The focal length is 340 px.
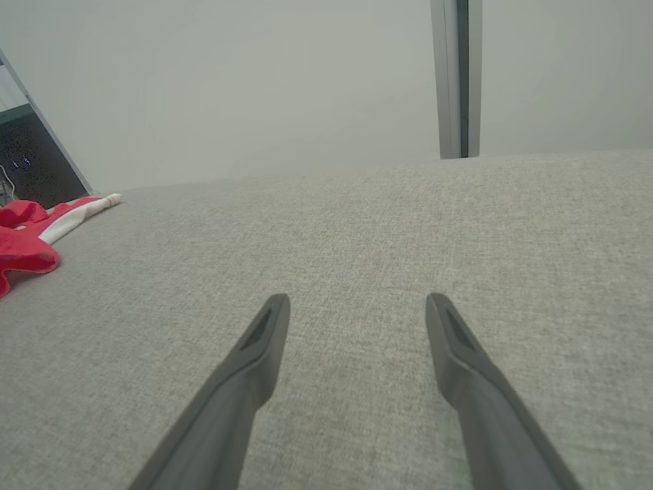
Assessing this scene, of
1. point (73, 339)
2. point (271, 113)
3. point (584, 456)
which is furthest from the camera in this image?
point (271, 113)

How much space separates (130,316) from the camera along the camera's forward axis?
169mm

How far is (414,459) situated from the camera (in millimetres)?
79

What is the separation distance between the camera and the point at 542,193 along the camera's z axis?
175mm

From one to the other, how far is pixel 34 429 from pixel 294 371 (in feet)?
0.34

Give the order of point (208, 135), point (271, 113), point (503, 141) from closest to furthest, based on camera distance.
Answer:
1. point (503, 141)
2. point (271, 113)
3. point (208, 135)

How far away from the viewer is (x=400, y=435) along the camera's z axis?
0.09 metres

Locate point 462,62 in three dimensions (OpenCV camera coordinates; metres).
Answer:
(0.204, -0.273, 0.508)

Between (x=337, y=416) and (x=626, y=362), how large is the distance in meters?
0.08

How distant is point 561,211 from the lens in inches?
6.13

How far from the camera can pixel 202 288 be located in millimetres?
174

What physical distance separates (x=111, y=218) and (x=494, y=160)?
0.33 meters

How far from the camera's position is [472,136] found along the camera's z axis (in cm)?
54.8

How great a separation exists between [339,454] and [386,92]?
22.60 inches

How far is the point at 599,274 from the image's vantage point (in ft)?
0.38

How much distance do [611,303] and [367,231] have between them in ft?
0.36

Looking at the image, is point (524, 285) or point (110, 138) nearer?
point (524, 285)

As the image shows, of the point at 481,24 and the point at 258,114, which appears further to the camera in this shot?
the point at 258,114

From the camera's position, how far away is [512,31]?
0.45m

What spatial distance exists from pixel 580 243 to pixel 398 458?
114mm

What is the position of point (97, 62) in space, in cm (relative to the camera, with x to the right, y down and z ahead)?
(-47.5, -37.7, 74.9)

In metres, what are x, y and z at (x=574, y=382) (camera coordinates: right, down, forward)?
(0.068, 0.038, 0.084)

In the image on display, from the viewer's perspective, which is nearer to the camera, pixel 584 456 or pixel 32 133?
pixel 584 456
